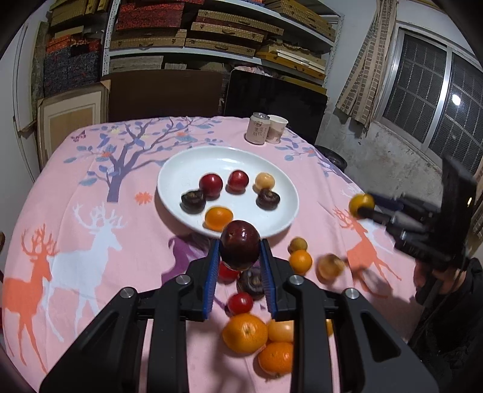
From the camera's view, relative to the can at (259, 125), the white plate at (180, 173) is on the left.
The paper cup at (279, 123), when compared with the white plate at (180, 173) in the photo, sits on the right.
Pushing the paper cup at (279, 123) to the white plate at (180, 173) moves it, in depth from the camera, closer
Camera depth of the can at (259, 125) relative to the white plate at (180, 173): farther.
